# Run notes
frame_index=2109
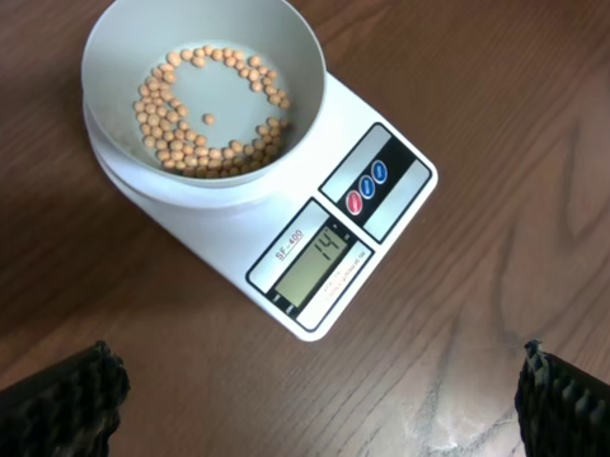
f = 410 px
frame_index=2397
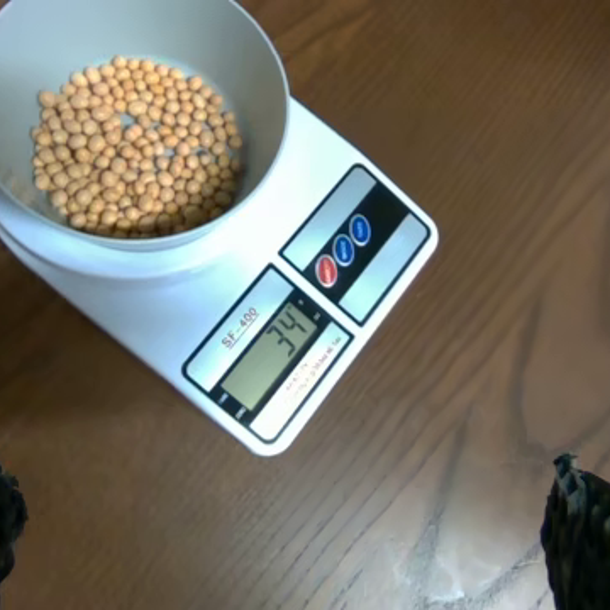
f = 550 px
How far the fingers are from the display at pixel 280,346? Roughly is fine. The gap between the jaw tips and the display at pixel 280,346 is about 17 centimetres.
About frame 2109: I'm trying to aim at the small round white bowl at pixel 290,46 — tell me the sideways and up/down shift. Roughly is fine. The sideways and vertical offset from the gripper's axis to the small round white bowl at pixel 290,46 is 2 centimetres left and 6 centimetres up.
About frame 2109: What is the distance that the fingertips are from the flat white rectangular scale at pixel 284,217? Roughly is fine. The flat white rectangular scale at pixel 284,217 sits 17 centimetres from the gripper's fingertips.
